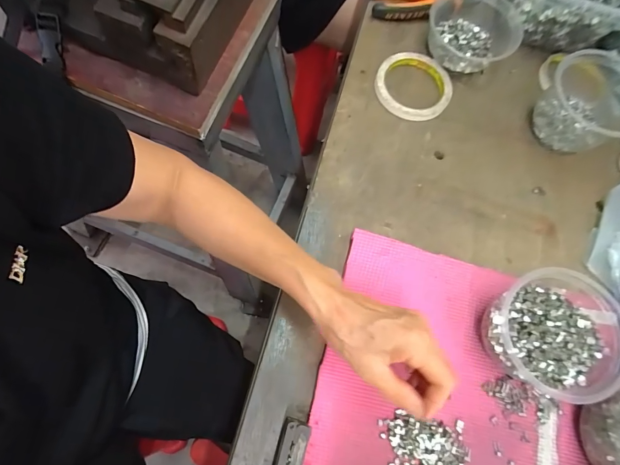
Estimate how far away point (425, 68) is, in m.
0.429
